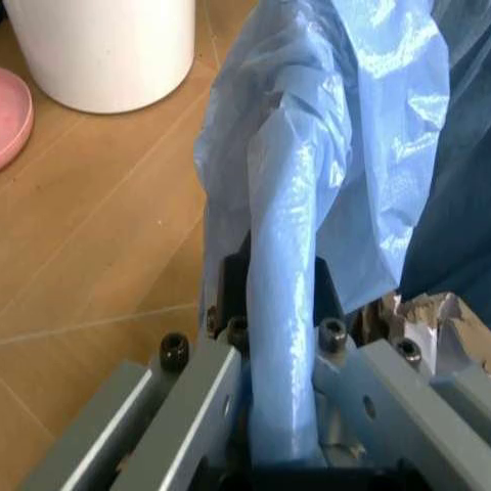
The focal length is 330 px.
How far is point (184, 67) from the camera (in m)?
0.666
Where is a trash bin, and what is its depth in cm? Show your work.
Position in the image: (114, 55)
Edges: (25, 56), (192, 56)
Apparent size = 192 - 25 = 167 px
Real size ≈ 30.1 cm
Depth = focal length * real size / apparent size = 330 * 30.1 / 167 = 59.5 cm
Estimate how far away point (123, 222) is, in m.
0.524
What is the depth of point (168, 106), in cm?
65.0
